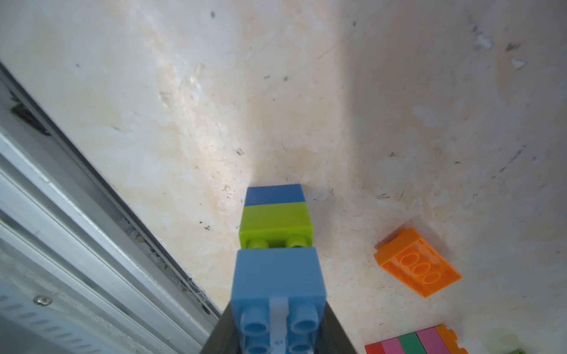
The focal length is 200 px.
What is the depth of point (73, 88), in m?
0.085
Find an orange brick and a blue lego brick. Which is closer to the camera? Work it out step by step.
Orange brick: at (406, 257), depth ≈ 13.9 cm
Blue lego brick: at (288, 193), depth ≈ 10.7 cm
Compare the depths: 10.7 < 13.9
Closer: blue lego brick
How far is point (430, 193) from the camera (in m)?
0.123
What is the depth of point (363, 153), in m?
0.107
